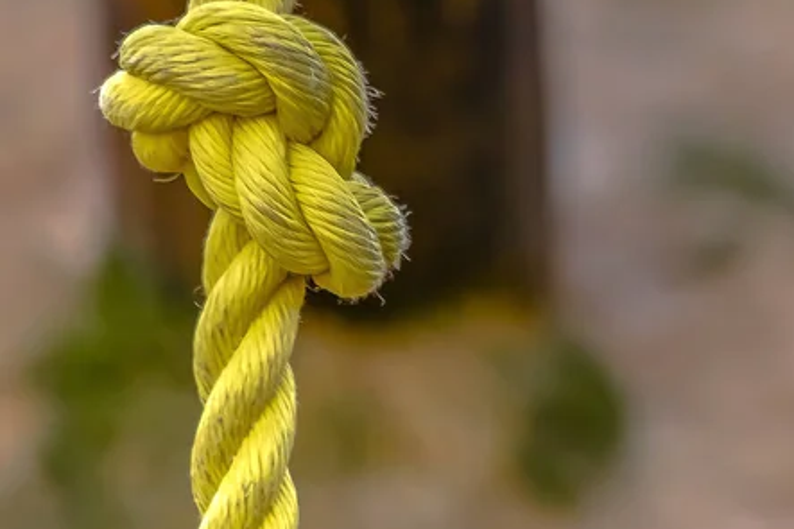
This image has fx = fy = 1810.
**Question:** camera to the rope knot distance pls
**Answer:** 31.7 cm from the camera.

**Question:** Need depth of the surface at (269, 167) from the camera.
**Answer:** Looks like 31.2 cm.

**Question:** The surface at (248, 262) closer than 10 cm to the lens? Yes or no?
**Answer:** no

**Question:** Say whether the surface at (135, 103) is located less than 10 cm from the camera that shot this. Yes or no?
**Answer:** no

**Question:** Need depth of the surface at (291, 196) from the camera.
**Answer:** About 31.2 cm from the camera.

**Question:** How far would I have to move to get from the rope knot located at (262, 137) to the surface at (248, 262) in a straight line?
**Answer:** Around 2.2 cm.

